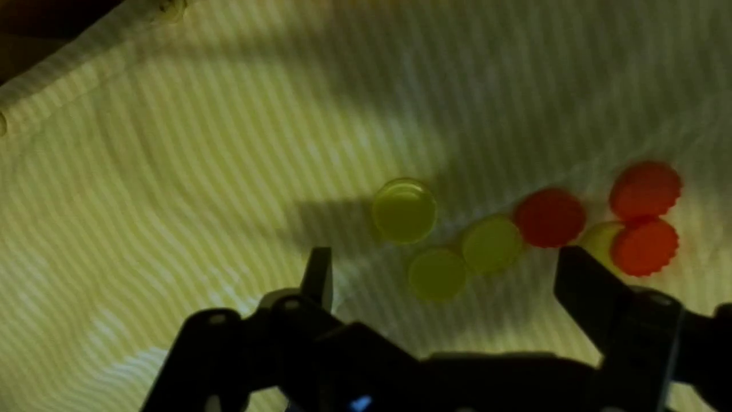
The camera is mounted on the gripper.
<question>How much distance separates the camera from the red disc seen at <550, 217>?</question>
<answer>About 20.6 centimeters.</answer>
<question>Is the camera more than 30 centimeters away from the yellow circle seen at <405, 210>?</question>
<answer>No.</answer>
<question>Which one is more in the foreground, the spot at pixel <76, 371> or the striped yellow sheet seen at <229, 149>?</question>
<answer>The striped yellow sheet seen at <229, 149>.</answer>
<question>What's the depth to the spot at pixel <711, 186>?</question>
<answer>About 19.8 centimeters.</answer>
